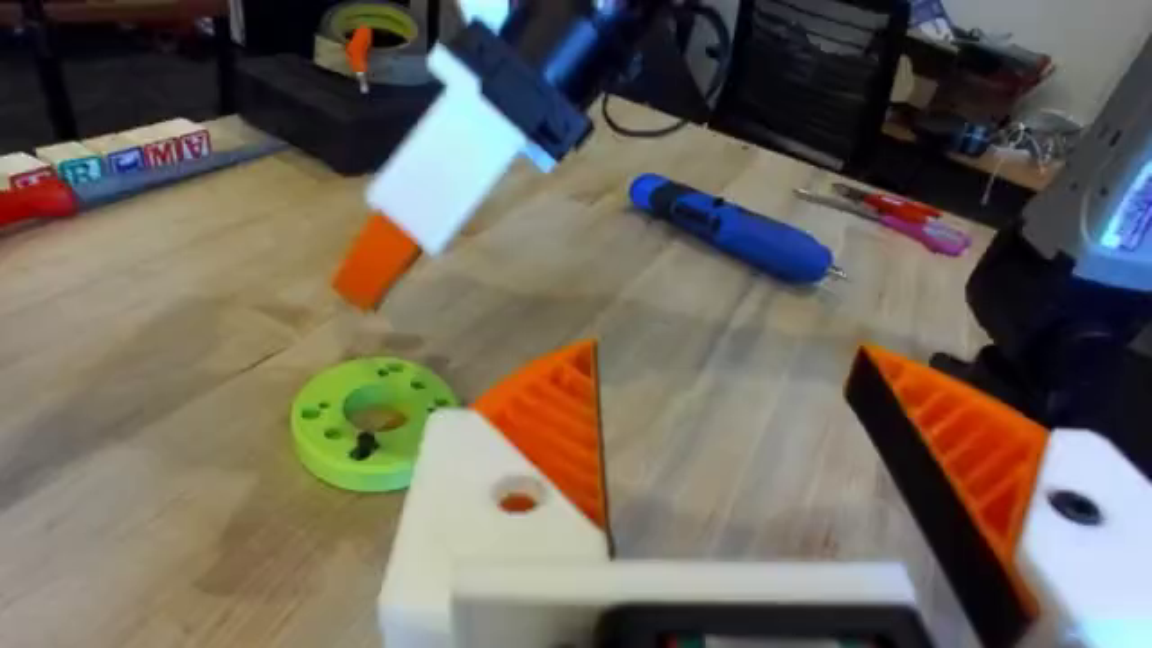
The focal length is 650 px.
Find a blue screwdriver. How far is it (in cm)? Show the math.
Pixel: (731, 229)
Edge pixels: (630, 191), (831, 271)
Size in the image = √((831 - 630)² + (271 - 191)²) = 216 px
True size ≈ 20.6 cm
Depth = focal length × true size / size in the image = 650 × 20.6 / 216 = 62.0 cm
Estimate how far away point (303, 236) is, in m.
0.516
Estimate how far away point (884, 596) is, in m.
0.084
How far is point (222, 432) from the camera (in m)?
0.348
